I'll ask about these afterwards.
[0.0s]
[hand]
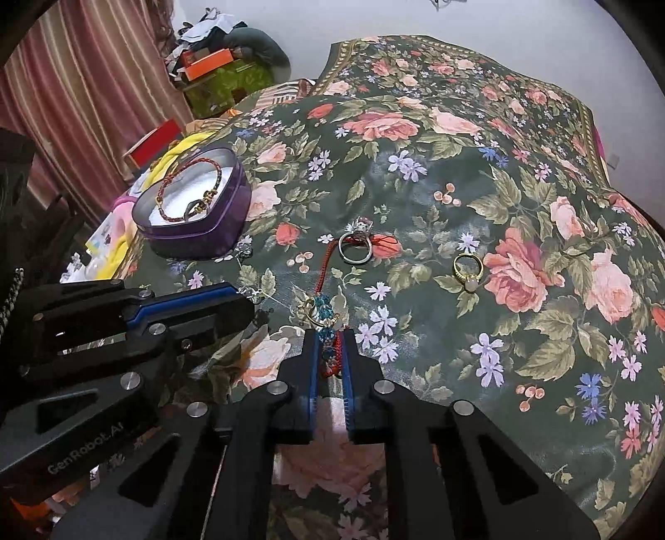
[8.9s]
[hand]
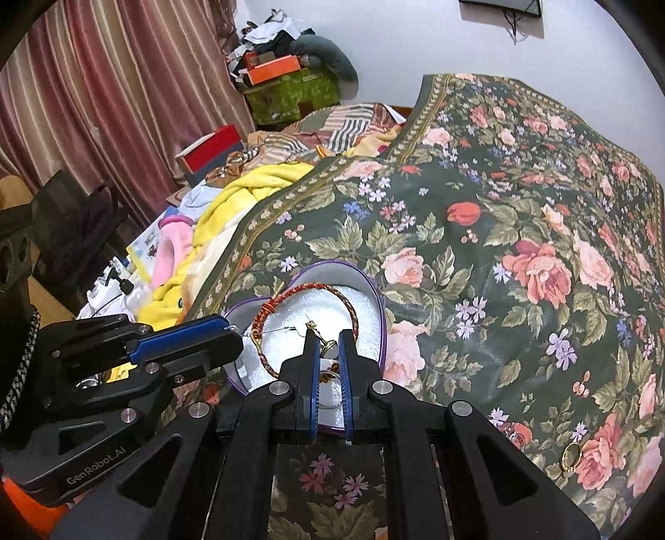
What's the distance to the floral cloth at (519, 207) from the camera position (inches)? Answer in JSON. {"estimate_in": 6.5}
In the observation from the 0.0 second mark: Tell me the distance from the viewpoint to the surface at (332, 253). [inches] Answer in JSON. {"estimate_in": 6.1}
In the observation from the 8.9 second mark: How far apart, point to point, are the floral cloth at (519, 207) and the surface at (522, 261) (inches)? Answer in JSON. {"estimate_in": 2.4}
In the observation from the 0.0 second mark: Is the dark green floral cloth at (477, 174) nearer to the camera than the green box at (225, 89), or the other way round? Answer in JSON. {"estimate": "dark green floral cloth"}
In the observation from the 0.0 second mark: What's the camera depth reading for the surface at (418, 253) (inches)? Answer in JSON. {"estimate_in": 5.9}
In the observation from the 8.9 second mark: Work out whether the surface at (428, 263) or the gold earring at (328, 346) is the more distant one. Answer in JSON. {"estimate": "surface at (428, 263)"}
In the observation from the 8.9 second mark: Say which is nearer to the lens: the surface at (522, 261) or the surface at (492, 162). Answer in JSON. {"estimate": "surface at (522, 261)"}
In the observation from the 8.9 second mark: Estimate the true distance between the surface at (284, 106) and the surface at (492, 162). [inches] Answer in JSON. {"estimate_in": 50.1}
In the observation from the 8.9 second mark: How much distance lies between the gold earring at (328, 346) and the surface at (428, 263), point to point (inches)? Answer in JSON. {"estimate_in": 4.0}
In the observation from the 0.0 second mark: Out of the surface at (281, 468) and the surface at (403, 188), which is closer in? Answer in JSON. {"estimate": "surface at (281, 468)"}
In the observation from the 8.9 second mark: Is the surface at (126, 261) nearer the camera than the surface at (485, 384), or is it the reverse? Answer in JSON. {"estimate": "surface at (485, 384)"}
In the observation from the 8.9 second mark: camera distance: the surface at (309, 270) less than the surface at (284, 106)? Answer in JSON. {"estimate": true}
